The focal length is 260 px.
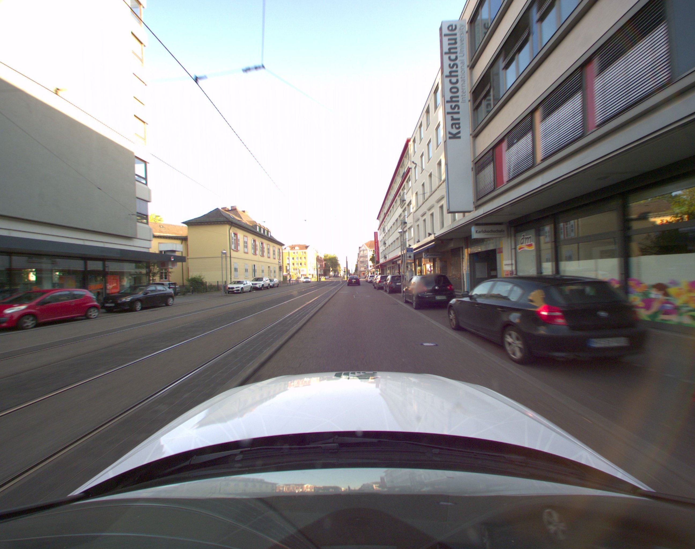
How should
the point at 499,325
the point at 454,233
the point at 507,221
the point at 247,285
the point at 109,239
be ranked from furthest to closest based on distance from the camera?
the point at 247,285, the point at 109,239, the point at 454,233, the point at 507,221, the point at 499,325

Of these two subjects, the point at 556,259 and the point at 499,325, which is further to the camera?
the point at 556,259

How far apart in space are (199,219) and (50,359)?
33096 mm

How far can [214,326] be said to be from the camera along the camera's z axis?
7.91 m

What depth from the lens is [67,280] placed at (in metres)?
15.4

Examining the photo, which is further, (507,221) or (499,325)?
(507,221)

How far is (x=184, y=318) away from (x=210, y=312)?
69.4 inches

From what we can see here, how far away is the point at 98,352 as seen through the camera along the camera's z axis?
546 centimetres

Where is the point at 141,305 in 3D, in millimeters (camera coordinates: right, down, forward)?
(-12172, 1860, 15036)

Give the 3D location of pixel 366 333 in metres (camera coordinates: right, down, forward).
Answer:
(0.37, 1.57, 6.81)

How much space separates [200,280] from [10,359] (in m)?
25.3

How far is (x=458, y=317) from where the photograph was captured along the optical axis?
260 inches

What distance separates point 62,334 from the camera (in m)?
8.40

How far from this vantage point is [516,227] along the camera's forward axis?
10.5 m

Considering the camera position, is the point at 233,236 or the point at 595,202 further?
the point at 233,236

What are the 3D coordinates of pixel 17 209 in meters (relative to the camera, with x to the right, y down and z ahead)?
(-16.39, -3.05, 12.73)

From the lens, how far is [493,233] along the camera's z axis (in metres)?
10.9

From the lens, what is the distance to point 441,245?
17.4m

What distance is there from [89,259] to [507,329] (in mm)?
22727

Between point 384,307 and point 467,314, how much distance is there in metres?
6.11

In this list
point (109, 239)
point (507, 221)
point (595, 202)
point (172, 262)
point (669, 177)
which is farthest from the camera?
point (172, 262)

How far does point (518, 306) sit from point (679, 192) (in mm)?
4959

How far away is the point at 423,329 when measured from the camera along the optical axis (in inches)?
282
